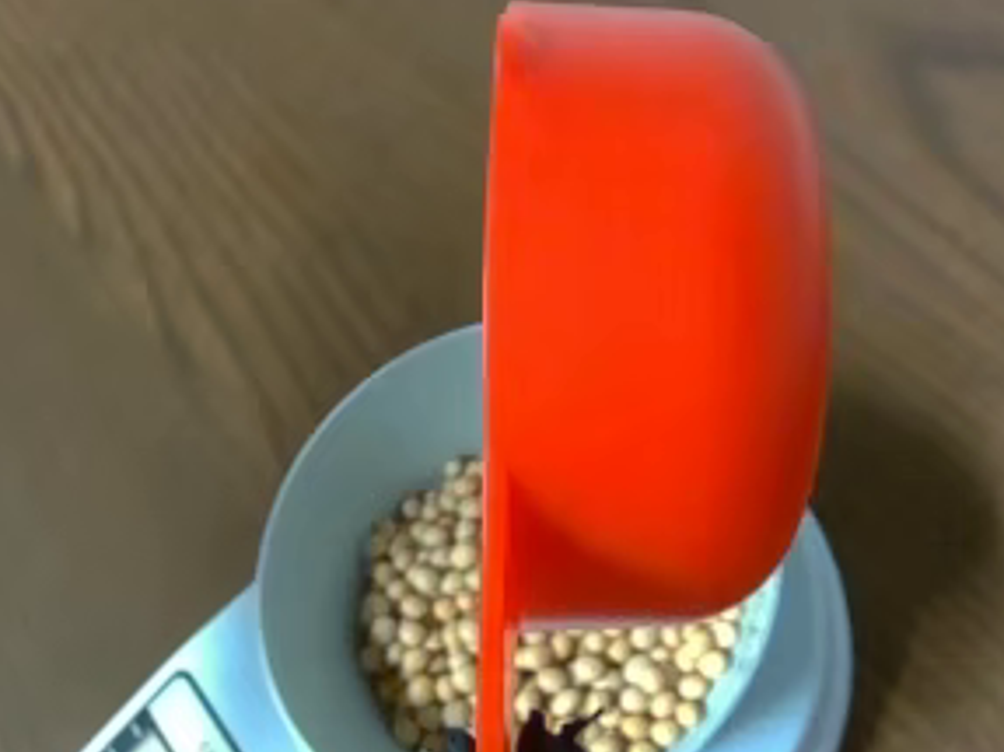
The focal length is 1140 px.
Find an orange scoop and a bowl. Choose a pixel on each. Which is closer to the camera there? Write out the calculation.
Orange scoop: pixel (659, 288), depth ≈ 8.9 cm
Bowl: pixel (400, 424), depth ≈ 28.8 cm
Comparison: 8.9 < 28.8
Answer: orange scoop
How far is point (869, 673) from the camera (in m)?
0.29
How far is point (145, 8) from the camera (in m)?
0.51
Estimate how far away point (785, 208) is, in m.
0.09
